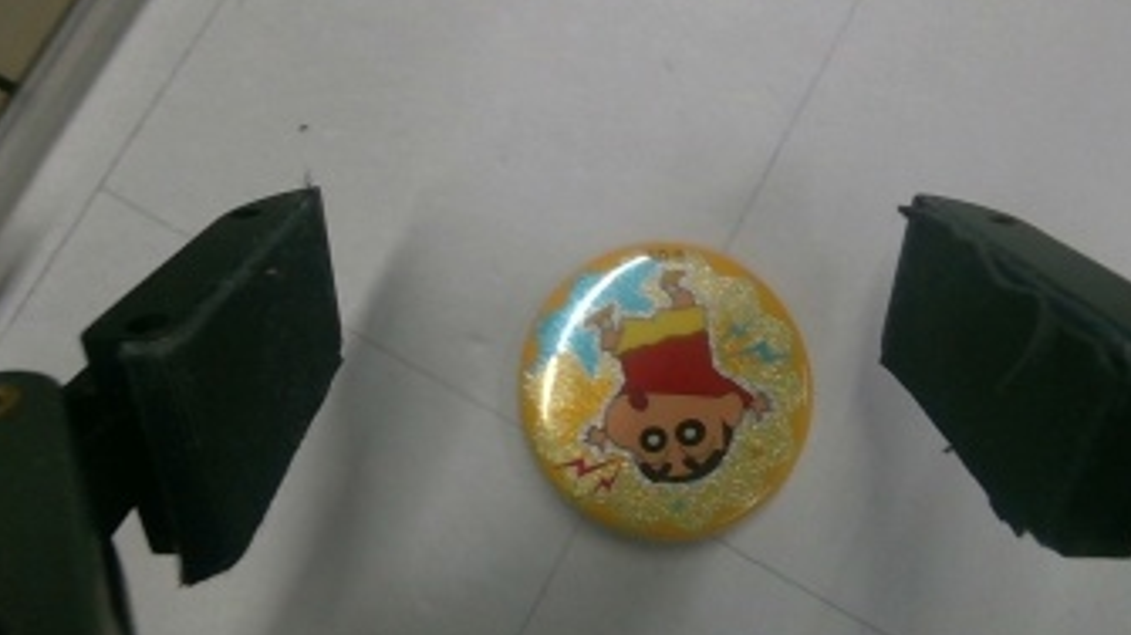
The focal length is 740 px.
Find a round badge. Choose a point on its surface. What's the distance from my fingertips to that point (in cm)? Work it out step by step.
Where the fingertips would meet: pixel (596, 272), depth ≈ 10.8 cm
Round badge: pixel (666, 379), depth ≈ 10.8 cm
Ahead = object depth − fingertip depth = 10.8 − 10.8 = 0.0 cm
Right of the fingertips ≈ 1.0 cm
Down from the fingertips ≈ 1.6 cm
Total distance = √(ahead² + right² + down²) = √(0.0² + 1.0² + 1.6²) = 1.9 cm
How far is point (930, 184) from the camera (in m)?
0.119
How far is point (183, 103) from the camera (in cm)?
11.9
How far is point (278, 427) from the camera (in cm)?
8.1
